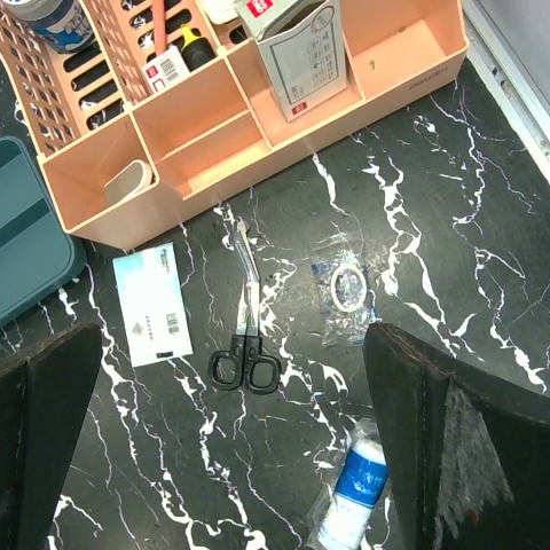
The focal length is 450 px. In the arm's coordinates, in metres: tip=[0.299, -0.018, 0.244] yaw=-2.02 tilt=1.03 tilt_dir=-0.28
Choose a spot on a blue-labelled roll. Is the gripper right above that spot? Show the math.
Blue-labelled roll: pixel (358, 487)
Going straight down, the gripper lands at: (316, 333)
Error right in the image ≈ 0.031 m
Error up in the image ≈ -0.110 m
Image right, in the arm's axes = (cos(yaw), sin(yaw)) = (cos(-2.02), sin(-2.02)) = (-0.434, -0.901)
Image up, in the arm's axes = (-sin(yaw), cos(yaw)) = (0.901, -0.434)
Move = error right × image right + error up × image up = 0.031 × (-0.434, -0.901) + (-0.110) × (0.901, -0.434) = (-0.113, 0.020) m
Goal = tip + move = (0.299, -0.018) + (-0.113, 0.020) = (0.186, 0.002) m
Length of the move = √((-0.113)² + 0.020²) = 0.115 m
Lined up (within 0.02 m)? 0.115 ≥ 0.02, so no
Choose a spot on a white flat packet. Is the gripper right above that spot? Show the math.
White flat packet: pixel (150, 303)
Going straight down, the gripper lands at: (316, 333)
Error right in the image ≈ -0.147 m
Error up in the image ≈ 0.028 m
Image right, in the arm's axes = (cos(yaw), sin(yaw)) = (cos(-2.02), sin(-2.02)) = (-0.434, -0.901)
Image up, in the arm's axes = (-sin(yaw), cos(yaw)) = (0.901, -0.434)
Move = error right × image right + error up × image up = -0.147 × (-0.434, -0.901) + 0.028 × (0.901, -0.434) = (0.089, 0.120) m
Goal = tip + move = (0.299, -0.018) + (0.089, 0.120) = (0.388, 0.102) m
Length of the move = √(0.089² + 0.120²) = 0.149 m
Lined up (within 0.02 m)? 0.149 ≥ 0.02, so no
